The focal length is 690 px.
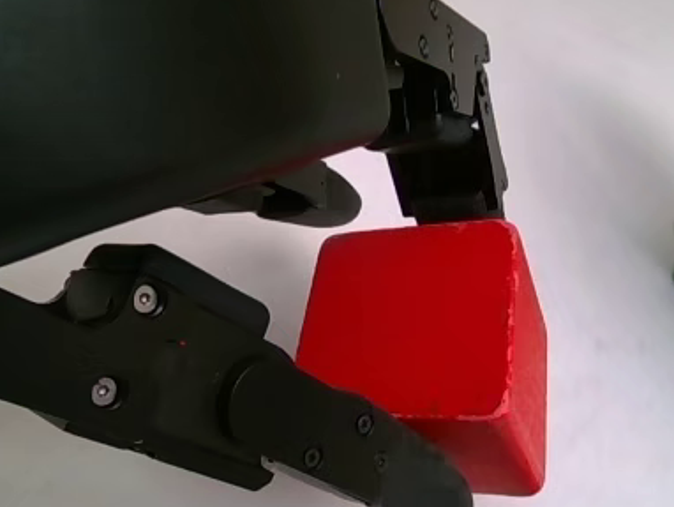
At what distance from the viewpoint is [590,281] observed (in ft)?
0.71

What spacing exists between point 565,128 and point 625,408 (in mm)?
119

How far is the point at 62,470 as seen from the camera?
0.539 feet

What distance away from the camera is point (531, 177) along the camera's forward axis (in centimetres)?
24.6

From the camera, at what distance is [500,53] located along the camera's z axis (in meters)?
0.30

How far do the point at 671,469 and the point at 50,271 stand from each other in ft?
0.59

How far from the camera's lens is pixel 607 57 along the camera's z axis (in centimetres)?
30.0

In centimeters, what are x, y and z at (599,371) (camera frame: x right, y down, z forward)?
(7.4, 3.4, 19.6)

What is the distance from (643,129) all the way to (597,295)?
3.59 inches

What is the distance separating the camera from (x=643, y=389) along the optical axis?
193 millimetres

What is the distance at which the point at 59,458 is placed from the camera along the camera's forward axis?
166 mm

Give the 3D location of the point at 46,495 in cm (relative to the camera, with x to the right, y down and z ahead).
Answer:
(-6.9, 5.7, 16.0)

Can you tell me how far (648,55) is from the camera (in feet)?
1.00

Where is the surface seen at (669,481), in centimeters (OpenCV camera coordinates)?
(8.5, 5.8, 17.4)

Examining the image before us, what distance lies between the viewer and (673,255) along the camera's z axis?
0.23 m
